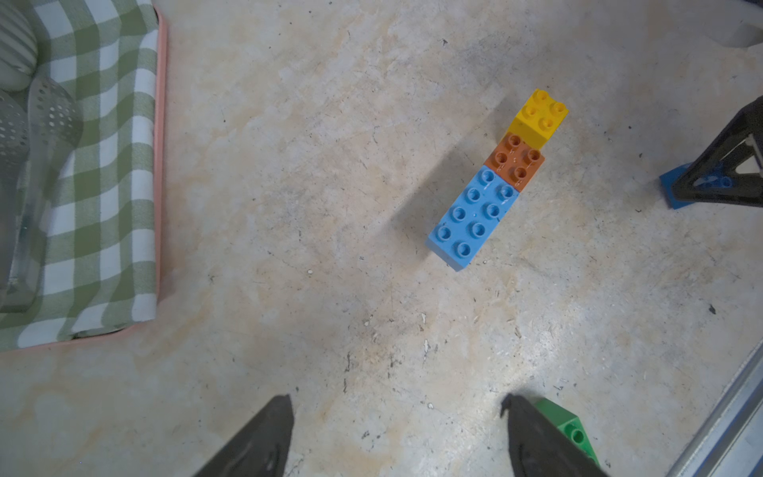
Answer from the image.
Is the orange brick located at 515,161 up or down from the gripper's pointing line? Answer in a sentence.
To aim directly at the orange brick located at 515,161, the end effector must shift, in its own frame, up.
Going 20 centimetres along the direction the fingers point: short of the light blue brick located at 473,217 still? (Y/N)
N.
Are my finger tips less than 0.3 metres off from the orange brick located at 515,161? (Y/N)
Y.
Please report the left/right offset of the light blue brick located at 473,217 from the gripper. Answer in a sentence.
Measured sideways from the fingers, the position of the light blue brick located at 473,217 is 2.2 inches to the right.
